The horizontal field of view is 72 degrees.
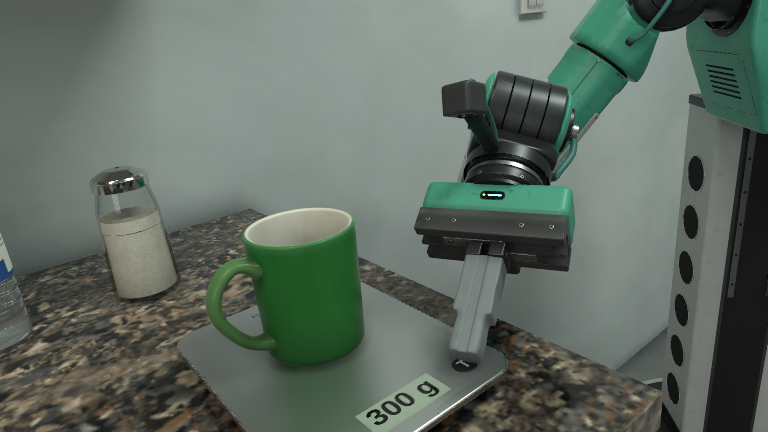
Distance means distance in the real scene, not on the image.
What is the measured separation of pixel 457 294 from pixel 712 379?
0.952m

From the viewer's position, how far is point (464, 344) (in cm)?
35.4

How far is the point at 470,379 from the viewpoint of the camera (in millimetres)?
350

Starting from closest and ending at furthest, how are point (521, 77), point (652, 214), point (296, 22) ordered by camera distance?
point (521, 77)
point (296, 22)
point (652, 214)

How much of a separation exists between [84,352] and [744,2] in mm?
842

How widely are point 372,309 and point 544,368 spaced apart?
0.146 metres

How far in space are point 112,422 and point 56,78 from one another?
1.457 ft

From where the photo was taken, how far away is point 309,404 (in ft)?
1.119

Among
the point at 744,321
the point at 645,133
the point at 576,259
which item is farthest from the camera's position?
the point at 645,133

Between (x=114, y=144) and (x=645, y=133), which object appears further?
(x=645, y=133)

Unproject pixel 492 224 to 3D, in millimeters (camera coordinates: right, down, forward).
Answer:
(79, 6, 385)

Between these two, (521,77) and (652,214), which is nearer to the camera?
(521,77)

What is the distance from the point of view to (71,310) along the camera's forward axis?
54.1 centimetres

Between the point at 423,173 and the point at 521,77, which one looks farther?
the point at 423,173

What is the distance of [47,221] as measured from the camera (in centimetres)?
64.9

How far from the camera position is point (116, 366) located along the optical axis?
0.436m

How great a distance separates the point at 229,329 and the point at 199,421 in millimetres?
69

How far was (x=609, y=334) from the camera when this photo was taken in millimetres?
1691

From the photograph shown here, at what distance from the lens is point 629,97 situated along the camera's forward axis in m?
1.465

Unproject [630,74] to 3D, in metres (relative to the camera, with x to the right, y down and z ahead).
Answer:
(0.331, -0.190, 0.710)

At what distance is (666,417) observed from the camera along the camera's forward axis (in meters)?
1.179

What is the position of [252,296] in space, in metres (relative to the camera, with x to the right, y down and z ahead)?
(-0.132, 0.081, 0.533)

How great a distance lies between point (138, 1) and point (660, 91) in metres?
1.451
